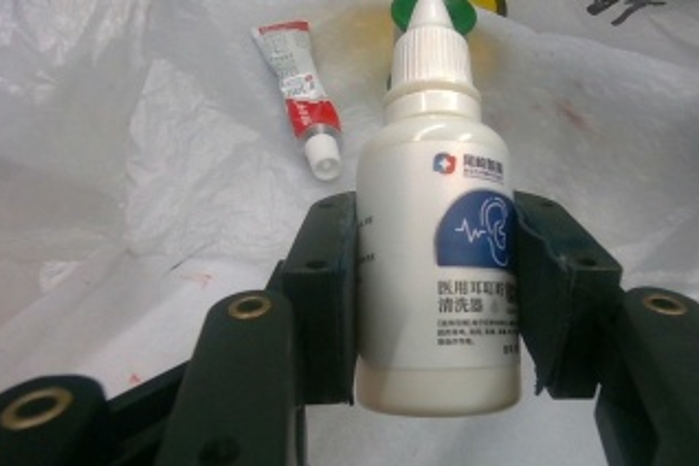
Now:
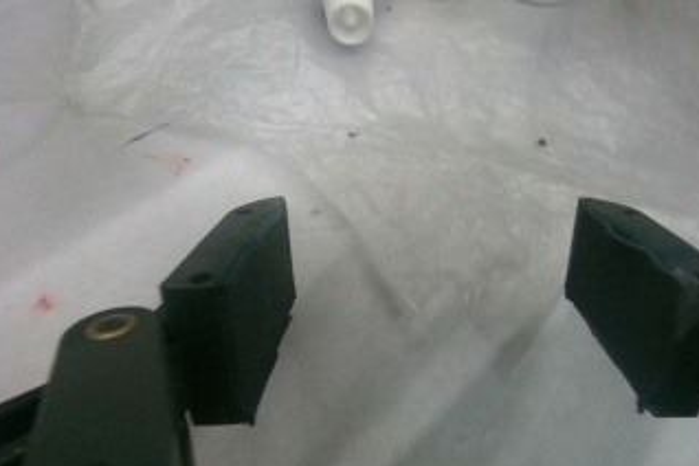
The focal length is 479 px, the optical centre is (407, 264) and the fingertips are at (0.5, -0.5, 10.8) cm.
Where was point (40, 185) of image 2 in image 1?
[117, 306]
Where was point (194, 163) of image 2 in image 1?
[215, 279]
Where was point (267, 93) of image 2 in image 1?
[256, 228]
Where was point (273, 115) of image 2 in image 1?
[262, 242]
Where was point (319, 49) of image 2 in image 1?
[289, 192]
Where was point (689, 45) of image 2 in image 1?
[539, 146]
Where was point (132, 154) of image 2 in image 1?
[174, 278]
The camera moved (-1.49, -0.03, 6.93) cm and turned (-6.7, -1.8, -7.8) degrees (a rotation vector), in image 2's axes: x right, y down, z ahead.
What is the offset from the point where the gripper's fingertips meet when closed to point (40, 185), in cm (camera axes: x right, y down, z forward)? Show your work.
In image 1: (117, 306)
Lens distortion: small
Without the rotation = (117, 306) rotated by (6.7, 1.8, 7.8) degrees = (138, 212)
Disparity in x = 138 − 40 = 98 px
Pixels from centre = 138 − 407 = -269 px
Depth = (focal length × move right − pixels from centre × move ahead) ÷ disparity = (479 × (-1.49) − (-269) × 6.93) ÷ 98 = (-713.71 − (-1864.17)) ÷ 98 = 1150.46 ÷ 98 = 11.7 cm
Right of the camera = (x − centre x) × depth ÷ focal length = (40 − 407) × 11.7 ÷ 479 = -9.0 cm
Down from the camera = (y − centre y) × depth ÷ focal length = (185 − 264) × 11.7 ÷ 479 = -1.9 cm
Offset = (right, down, depth) − fingertips = (-9.0, -1.9, 11.7) − (0.5, -0.5, 10.8) = (-9.5, -1.4, 0.9) cm
Would the fingertips close on that exact spot? no
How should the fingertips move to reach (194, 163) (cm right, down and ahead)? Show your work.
In image 1: (215, 279)
Lens distortion: small
Without the rotation = (215, 279) rotated by (6.7, 1.8, 7.8) degrees = (235, 198)
Disparity in x = 235 − 194 = 41 px
Pixels from centre = 235 − 407 = -172 px
Depth = (focal length × move right − pixels from centre × move ahead) ÷ disparity = (479 × (-1.49) − (-172) × 6.93) ÷ 41 = (-713.71 − (-1191.96)) ÷ 41 = 478.25 ÷ 41 = 11.7 cm
Right of the camera = (x − centre x) × depth ÷ focal length = (194 − 407) × 11.7 ÷ 479 = -5.2 cm
Down from the camera = (y − centre y) × depth ÷ focal length = (163 − 264) × 11.7 ÷ 479 = -2.5 cm
Offset = (right, down, depth) − fingertips = (-5.2, -2.5, 11.7) − (0.5, -0.5, 10.8) = (-5.7, -2.0, 0.9) cm
Would the fingertips close on that exact spot? no
